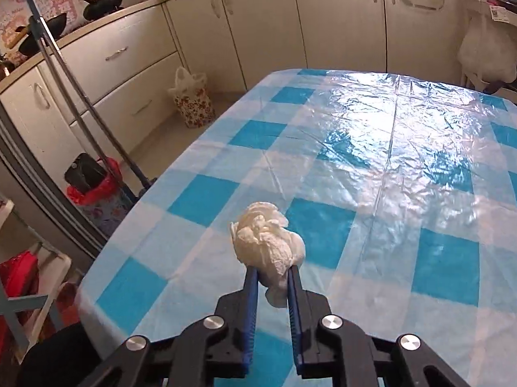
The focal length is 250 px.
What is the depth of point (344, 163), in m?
0.238
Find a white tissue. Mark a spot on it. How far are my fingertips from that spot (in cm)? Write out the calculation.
Where the fingertips would meet: pixel (274, 282), depth ≈ 12.9 cm
White tissue: pixel (267, 246), depth ≈ 12.2 cm
Forward = object depth − fingertip depth = 12.2 − 12.9 = -0.7 cm
Right of the fingertips ≈ -0.4 cm
Down from the fingertips ≈ -2.0 cm
Distance = √(forward² + right² + down²) = √((-0.7)² + (-0.4)² + (-2.0)²) = 2.2 cm
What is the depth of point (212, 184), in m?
0.251
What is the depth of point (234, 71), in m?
1.209
